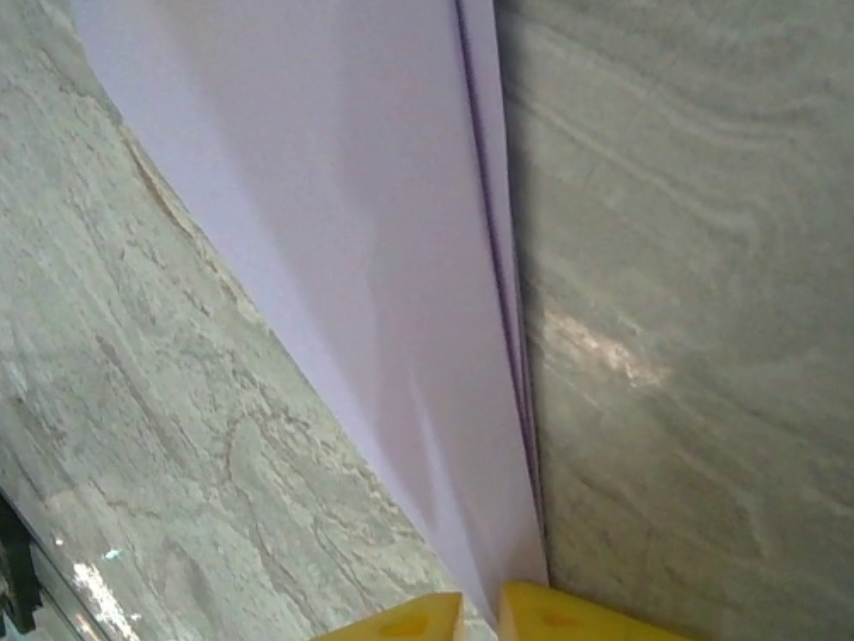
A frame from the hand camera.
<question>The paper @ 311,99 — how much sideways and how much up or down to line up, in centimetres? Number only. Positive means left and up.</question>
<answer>(2.3, 6.7)</answer>
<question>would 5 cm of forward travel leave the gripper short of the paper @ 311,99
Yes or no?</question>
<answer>No</answer>
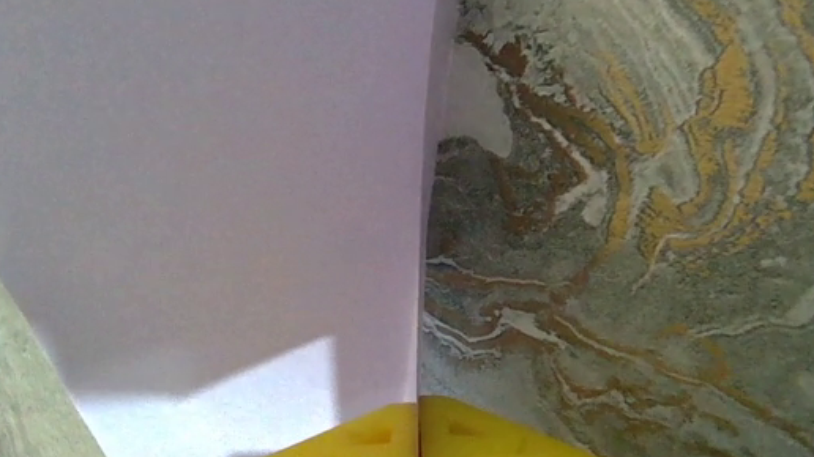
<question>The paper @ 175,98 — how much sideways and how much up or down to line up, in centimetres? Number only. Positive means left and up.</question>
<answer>(5.2, 3.5)</answer>
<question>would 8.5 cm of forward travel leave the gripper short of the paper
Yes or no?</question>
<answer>No</answer>
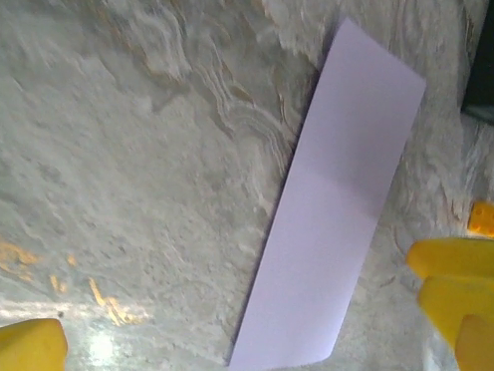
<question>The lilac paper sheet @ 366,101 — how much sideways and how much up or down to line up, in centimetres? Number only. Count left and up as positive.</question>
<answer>(-6.5, 1.9)</answer>
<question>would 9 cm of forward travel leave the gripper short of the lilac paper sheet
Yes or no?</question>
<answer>Yes</answer>
